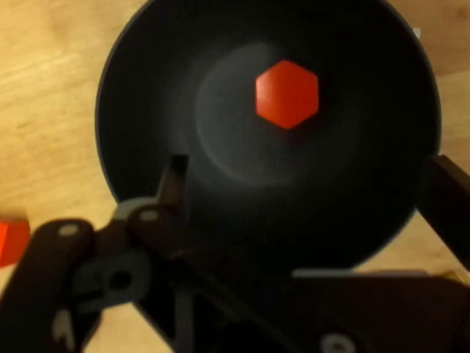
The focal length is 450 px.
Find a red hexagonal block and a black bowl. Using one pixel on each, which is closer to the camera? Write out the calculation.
Red hexagonal block: pixel (288, 94), depth ≈ 24.6 cm
Black bowl: pixel (227, 206), depth ≈ 28.6 cm
Comparison: 24.6 < 28.6
Closer to the camera: red hexagonal block
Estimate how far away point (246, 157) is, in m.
0.289
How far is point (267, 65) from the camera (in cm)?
27.6
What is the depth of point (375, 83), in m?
0.248
